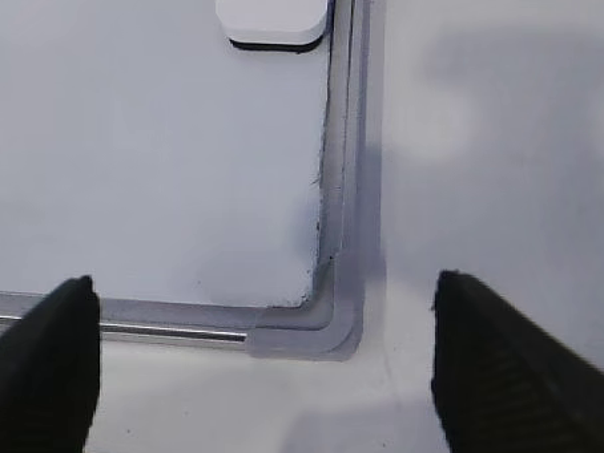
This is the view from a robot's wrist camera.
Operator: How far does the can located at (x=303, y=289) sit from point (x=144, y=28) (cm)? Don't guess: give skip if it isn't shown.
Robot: skip
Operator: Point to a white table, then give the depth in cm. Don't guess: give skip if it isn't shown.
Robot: (x=532, y=152), 33.0 cm
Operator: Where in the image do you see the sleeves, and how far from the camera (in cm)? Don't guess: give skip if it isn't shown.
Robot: skip
